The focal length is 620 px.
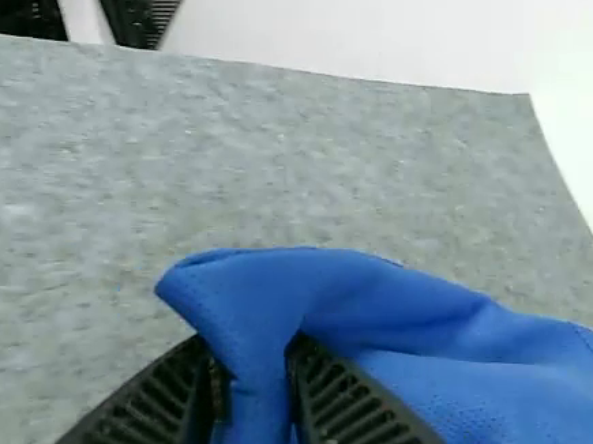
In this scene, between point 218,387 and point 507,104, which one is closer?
point 218,387

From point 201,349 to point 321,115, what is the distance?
1.119 ft

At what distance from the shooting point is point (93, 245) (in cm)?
31.1

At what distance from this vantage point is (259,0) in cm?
79.7

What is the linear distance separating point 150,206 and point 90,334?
8.4 cm

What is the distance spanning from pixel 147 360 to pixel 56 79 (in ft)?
0.587

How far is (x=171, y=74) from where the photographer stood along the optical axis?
404mm

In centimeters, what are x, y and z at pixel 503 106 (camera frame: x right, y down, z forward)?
(18.4, -10.2, 56.2)

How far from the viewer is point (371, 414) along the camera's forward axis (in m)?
0.102

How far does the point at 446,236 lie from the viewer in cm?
43.4

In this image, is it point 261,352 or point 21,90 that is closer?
point 261,352

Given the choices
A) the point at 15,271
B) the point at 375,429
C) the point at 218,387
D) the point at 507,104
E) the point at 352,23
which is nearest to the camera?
the point at 375,429

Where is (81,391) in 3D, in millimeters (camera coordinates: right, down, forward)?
(-94, 74, 268)

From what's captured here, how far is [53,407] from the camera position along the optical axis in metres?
0.259

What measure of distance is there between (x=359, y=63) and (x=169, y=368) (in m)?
0.620

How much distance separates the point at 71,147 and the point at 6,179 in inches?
1.62

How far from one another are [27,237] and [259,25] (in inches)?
22.54

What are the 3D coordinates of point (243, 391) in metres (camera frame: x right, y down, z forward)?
(-0.011, 0.035, 0.125)

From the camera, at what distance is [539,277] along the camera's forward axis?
0.453m

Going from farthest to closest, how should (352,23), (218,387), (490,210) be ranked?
(352,23) > (490,210) > (218,387)

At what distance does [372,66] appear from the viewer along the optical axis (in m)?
0.680

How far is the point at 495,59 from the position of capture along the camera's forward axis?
584mm

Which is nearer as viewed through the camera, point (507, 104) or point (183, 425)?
point (183, 425)
